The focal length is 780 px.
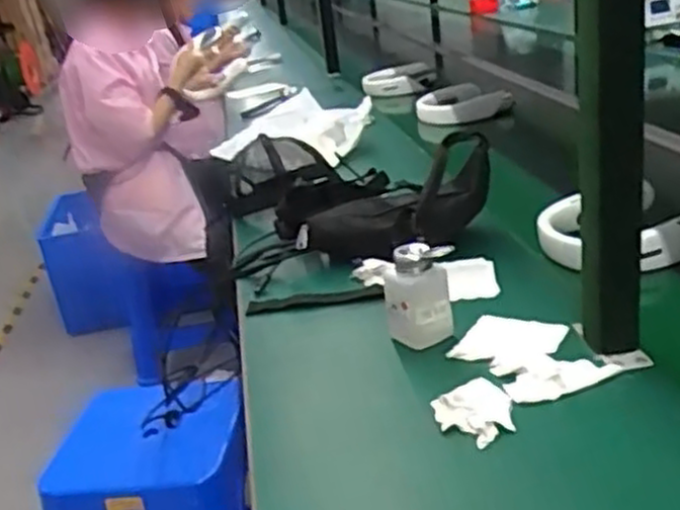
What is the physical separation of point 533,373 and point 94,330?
7.504ft

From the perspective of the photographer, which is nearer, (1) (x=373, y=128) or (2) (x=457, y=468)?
(2) (x=457, y=468)

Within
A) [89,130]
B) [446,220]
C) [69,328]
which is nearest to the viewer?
[446,220]

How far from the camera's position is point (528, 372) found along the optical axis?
28.83 inches

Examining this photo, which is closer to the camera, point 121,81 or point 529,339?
point 529,339

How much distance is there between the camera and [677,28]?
2.491m

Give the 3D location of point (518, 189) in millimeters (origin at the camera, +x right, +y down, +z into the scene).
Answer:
(324, -118, 1399)

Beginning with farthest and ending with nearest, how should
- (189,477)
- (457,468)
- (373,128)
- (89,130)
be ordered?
(89,130) > (373,128) > (189,477) > (457,468)

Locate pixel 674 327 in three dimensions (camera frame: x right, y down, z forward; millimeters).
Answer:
(399, 86, 916)

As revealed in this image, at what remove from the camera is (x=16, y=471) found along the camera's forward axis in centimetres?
218.4

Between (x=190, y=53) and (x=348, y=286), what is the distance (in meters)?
1.450

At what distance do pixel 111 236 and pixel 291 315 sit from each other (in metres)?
1.419

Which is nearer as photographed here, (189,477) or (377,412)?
(377,412)

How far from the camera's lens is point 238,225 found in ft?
4.353

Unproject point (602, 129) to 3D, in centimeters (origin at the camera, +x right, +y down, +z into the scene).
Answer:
(24.3, -11.7, 71.2)

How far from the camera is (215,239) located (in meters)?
2.069

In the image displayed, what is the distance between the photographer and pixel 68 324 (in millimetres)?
2772

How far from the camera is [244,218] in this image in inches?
51.42

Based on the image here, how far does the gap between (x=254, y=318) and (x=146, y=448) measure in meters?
0.406

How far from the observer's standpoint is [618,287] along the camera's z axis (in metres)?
0.760

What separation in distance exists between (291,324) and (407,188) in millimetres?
298

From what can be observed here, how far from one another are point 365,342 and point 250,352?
0.140m

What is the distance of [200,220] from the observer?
6.869 ft
